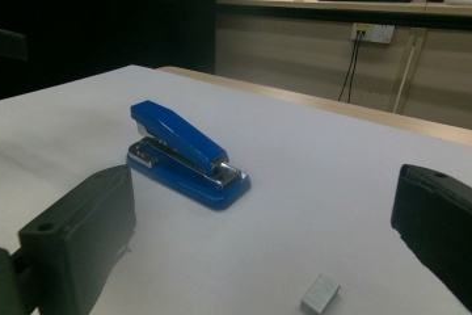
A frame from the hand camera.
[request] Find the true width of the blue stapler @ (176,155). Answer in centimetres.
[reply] 5.7 centimetres
